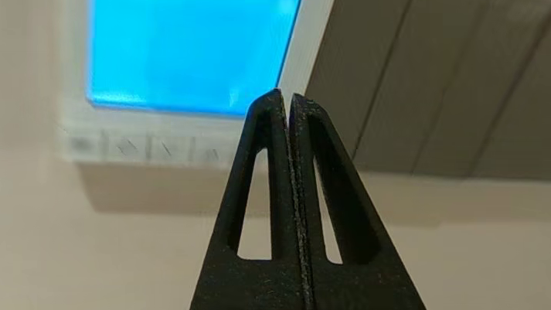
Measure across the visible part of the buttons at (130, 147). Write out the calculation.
Physical size ≈ 1.4 cm
Opposite edges: (107, 146), (146, 148)
Size in the image = sqrt((146 - 107)^2 + (148 - 146)^2) = 39 px
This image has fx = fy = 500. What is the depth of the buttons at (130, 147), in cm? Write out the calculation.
Distance from the camera = focal length * physical size / size in the image = 500 * 1.4 / 39 = 17.9 cm
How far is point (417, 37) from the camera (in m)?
0.181
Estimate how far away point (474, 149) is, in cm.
21.3
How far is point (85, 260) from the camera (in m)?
0.241
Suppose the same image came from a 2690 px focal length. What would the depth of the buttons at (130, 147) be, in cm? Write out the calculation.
Distance from the camera = focal length * physical size / size in the image = 2690 * 1.4 / 39 = 96.6 cm
